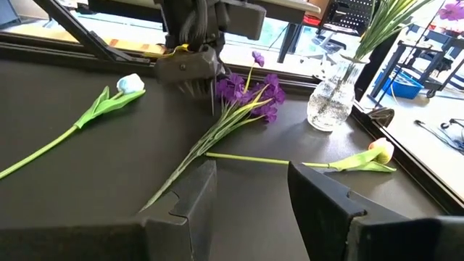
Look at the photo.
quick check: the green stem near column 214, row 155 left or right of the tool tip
Left

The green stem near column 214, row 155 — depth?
Around 31.6 cm

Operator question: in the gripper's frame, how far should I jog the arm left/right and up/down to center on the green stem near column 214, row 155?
Left: 3.9 cm, then down: 8.6 cm

